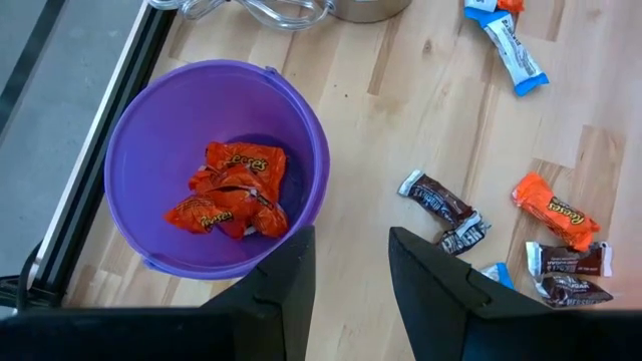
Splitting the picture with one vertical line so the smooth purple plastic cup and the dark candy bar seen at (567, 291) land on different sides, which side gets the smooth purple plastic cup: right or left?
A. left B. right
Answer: A.
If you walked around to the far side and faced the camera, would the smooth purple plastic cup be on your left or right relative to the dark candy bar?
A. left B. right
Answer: B.
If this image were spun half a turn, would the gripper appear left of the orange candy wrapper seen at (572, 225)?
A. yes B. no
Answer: B.
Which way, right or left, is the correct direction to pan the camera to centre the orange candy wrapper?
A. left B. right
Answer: B.
